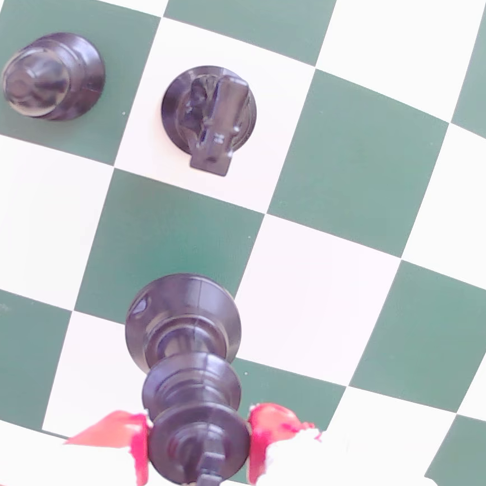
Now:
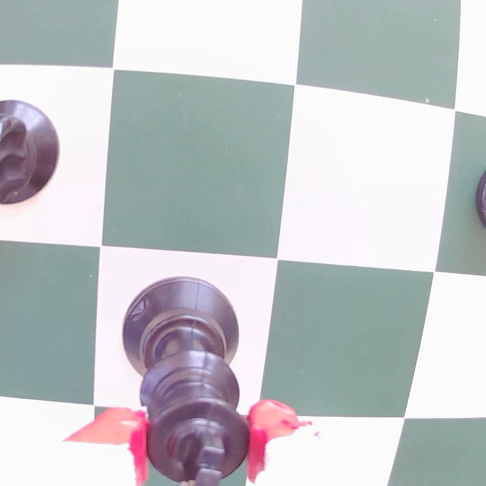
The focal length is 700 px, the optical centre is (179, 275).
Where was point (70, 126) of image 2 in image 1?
[267, 105]
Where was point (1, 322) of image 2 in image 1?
[155, 260]
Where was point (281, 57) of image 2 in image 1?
[445, 95]
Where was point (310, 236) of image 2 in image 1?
[429, 246]
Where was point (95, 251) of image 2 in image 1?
[259, 216]
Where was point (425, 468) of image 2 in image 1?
[458, 461]
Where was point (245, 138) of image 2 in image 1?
[403, 155]
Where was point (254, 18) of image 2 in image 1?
[433, 60]
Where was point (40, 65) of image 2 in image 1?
[255, 45]
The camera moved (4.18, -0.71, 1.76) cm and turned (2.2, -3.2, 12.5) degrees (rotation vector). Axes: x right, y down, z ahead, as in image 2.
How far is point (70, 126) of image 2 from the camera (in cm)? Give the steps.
In image 1: (267, 105)
Lens distortion: too large to triangulate
Depth by eye ≈ 13.5 cm
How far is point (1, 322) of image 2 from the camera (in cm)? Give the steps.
In image 1: (155, 260)
Lens distortion: too large to triangulate
Depth by eye ≈ 14.6 cm
